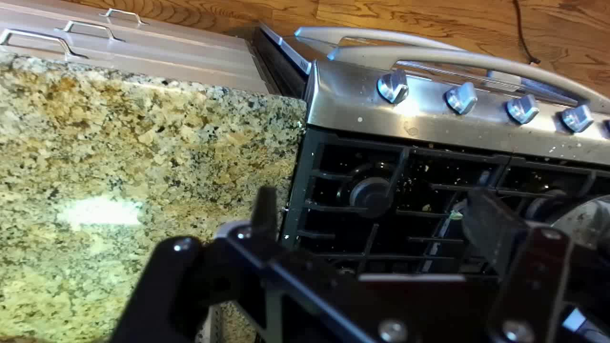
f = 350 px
Question: What is the distance between the camera and the counter at pixel x=142, y=147 in centimetres? Return JSON.
Answer: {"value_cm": 49.3}

Question: Which is the more distant of point x=413, y=143 and point x=146, y=133? Return JSON.
Answer: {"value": "point x=413, y=143"}

Question: Given point x=584, y=109 and point x=190, y=25, return the one closer to the camera. Return JSON.
Answer: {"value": "point x=584, y=109"}

Question: How far is point x=385, y=59 from me, looking through this camera in centimetres? Return JSON.
Answer: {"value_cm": 58.7}

Question: What is the distance between the camera and point x=182, y=25 in centimetres? Return JSON.
Answer: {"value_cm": 122.0}

Question: Find the distance between point x=14, y=307 and the camera. Give it in centimetres. Return JSON.
Answer: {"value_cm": 57.0}

Question: How far is the counter at pixel x=142, y=147 from point x=584, y=109 in centimetres? Return JSON.
Answer: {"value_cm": 74.4}

